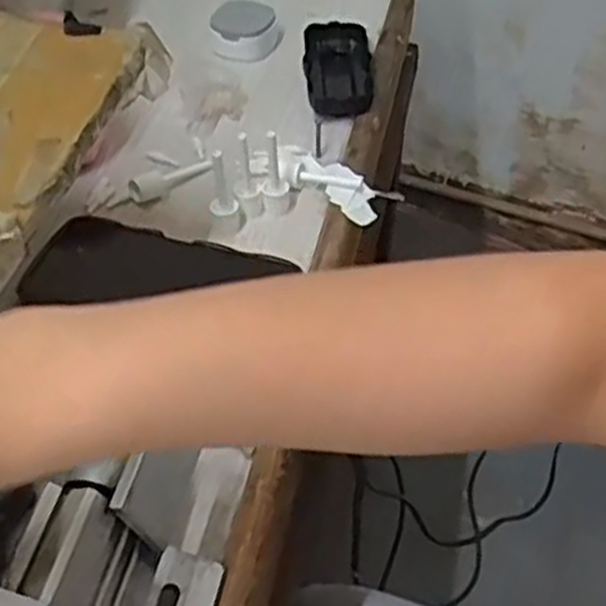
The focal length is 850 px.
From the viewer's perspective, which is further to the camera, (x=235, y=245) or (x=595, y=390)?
(x=235, y=245)

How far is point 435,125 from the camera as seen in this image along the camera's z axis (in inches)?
63.45

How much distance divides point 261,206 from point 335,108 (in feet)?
0.393

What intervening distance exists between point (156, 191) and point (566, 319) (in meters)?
0.391

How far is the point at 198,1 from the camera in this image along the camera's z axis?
748 mm

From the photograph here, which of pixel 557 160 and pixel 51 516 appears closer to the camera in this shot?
pixel 51 516

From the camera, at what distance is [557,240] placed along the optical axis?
1615 mm

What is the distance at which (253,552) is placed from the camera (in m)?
0.414

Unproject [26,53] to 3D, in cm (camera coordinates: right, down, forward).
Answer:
(-14.5, -13.1, 44.3)

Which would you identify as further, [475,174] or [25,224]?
[475,174]

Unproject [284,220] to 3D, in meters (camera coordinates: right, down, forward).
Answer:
(-0.013, -0.057, 0.585)

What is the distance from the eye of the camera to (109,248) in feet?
2.311

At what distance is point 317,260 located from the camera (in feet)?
1.803

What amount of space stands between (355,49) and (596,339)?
509mm

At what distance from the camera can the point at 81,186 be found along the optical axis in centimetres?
61.4

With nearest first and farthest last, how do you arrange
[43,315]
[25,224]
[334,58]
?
1. [43,315]
2. [25,224]
3. [334,58]

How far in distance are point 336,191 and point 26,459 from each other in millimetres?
391

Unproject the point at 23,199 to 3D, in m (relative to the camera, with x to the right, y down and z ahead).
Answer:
(-0.125, -0.046, 0.379)

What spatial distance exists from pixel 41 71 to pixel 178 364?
251mm

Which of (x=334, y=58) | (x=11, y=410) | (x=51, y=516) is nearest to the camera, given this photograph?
(x=11, y=410)

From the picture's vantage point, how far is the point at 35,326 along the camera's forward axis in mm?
252

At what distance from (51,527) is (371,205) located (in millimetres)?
339

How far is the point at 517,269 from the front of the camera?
0.295m
